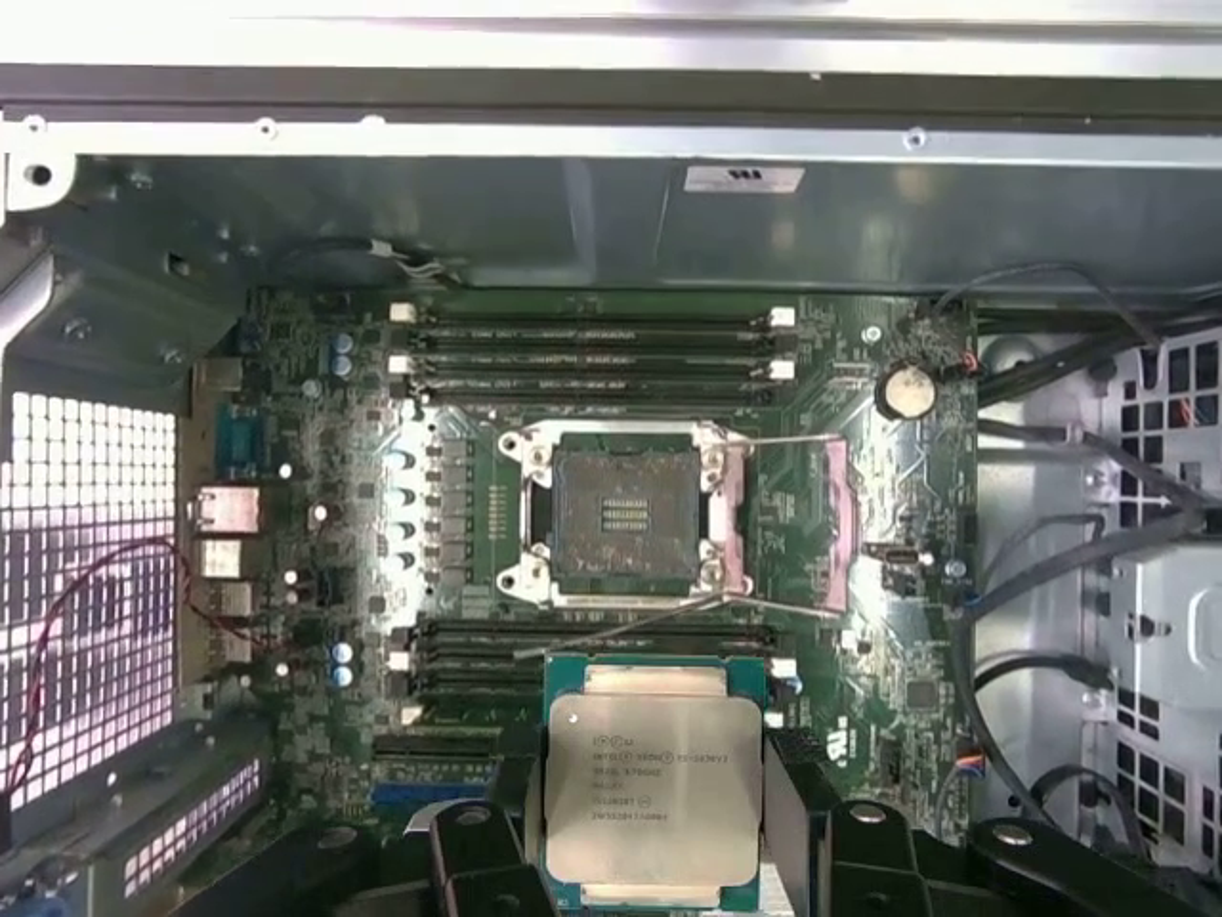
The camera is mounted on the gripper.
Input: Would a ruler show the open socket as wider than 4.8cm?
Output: yes
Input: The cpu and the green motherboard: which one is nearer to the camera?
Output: the cpu
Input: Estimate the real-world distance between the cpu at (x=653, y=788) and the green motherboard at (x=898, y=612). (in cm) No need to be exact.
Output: roughly 20cm
